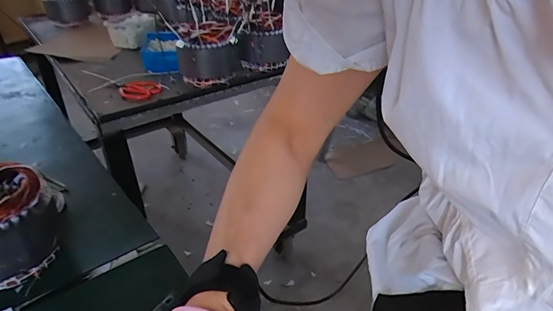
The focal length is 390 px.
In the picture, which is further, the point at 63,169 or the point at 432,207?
the point at 63,169

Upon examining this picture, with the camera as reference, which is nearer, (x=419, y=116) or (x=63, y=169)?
(x=419, y=116)

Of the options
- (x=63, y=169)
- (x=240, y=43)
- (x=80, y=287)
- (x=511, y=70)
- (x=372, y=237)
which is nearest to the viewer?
(x=511, y=70)

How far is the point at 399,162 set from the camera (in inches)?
77.60

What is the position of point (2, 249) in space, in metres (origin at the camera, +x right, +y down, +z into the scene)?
(-0.356, 0.123, 0.503)

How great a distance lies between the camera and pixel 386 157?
1.965m

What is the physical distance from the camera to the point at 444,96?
20.2 cm

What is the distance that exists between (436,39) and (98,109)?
0.855 meters

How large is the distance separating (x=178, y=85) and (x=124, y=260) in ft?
1.665

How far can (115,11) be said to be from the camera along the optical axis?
166.6cm

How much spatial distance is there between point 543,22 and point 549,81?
27mm

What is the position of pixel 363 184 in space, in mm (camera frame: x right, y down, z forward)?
(431, 145, 1920)

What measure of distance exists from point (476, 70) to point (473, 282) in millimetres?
149

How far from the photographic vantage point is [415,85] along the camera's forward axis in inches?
8.32

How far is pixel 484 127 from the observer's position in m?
0.196

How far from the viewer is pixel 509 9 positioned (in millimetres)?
165

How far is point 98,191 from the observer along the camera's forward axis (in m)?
0.723

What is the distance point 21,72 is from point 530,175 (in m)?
1.235

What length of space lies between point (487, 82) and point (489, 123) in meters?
0.020

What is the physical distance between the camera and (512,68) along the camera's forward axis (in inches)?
7.05

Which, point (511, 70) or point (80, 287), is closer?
point (511, 70)

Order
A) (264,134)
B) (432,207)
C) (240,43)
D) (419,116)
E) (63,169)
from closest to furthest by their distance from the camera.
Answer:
(419,116)
(432,207)
(264,134)
(63,169)
(240,43)

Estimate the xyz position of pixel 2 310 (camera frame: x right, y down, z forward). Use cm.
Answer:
(-35.6, 20.1, 50.3)
